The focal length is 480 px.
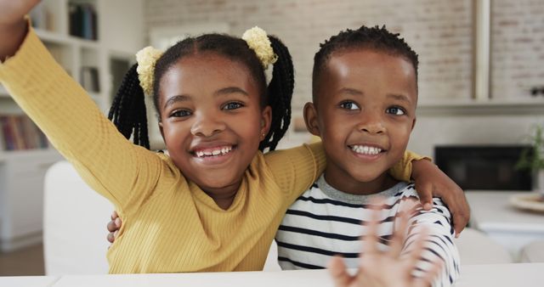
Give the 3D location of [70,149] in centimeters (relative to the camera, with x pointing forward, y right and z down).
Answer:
(69, -29, 1)

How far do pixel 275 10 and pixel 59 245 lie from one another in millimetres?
4651

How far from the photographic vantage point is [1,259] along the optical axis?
12.0ft

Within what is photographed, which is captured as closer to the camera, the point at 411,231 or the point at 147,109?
the point at 411,231

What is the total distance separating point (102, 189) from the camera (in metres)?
0.77

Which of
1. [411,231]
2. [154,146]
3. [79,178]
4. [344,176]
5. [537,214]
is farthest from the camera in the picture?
[154,146]

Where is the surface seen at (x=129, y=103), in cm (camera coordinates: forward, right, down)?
(110, -33, -9)

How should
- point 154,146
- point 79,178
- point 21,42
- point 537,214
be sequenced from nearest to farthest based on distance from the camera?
point 21,42, point 79,178, point 537,214, point 154,146

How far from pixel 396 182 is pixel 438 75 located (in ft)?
14.5

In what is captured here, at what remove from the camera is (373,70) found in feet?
3.24

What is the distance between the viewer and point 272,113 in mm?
1158

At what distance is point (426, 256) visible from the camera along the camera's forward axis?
2.15ft

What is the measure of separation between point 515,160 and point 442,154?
2.27ft

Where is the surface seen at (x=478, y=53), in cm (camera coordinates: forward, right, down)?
(487, 212, -92)

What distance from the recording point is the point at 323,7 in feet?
18.1

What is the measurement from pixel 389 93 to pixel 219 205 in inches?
16.7

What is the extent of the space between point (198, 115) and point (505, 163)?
4.65m

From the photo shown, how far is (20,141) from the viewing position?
4246 mm

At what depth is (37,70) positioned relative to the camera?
618 millimetres

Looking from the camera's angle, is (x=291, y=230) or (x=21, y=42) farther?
(x=291, y=230)

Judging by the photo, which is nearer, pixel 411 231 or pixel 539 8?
pixel 411 231

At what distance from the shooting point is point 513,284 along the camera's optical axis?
609mm

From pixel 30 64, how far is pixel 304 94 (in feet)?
16.4
